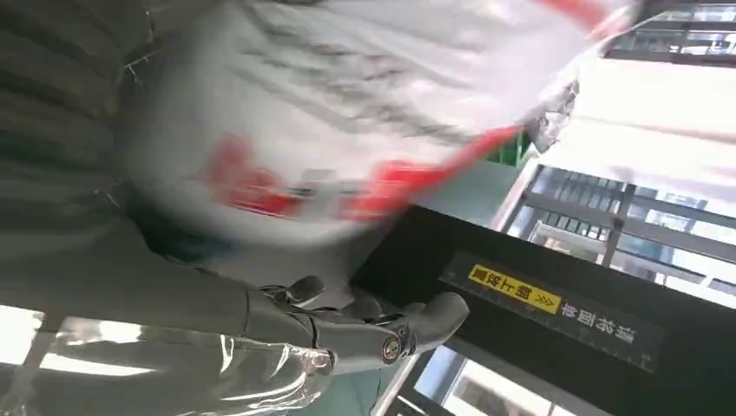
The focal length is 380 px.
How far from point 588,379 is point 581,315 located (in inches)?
2.13

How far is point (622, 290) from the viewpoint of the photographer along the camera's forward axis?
0.33 metres

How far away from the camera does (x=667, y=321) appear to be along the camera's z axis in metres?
0.30

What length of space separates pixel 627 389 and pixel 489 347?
0.336 feet

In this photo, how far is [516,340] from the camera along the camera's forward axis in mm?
324

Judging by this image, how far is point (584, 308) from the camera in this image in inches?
12.87

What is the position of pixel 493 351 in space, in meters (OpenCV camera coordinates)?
(0.108, 0.122, 0.324)

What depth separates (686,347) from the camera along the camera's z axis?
0.29 m

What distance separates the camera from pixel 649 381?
27.8 centimetres

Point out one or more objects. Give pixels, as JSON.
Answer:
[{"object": "white-and-red bag", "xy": [329, 131]}]

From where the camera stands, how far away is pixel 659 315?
309mm

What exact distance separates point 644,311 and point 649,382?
0.198 feet

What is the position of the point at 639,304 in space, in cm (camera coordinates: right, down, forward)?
(23.2, 8.1, 31.8)

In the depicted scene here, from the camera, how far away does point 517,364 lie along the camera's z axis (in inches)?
12.26
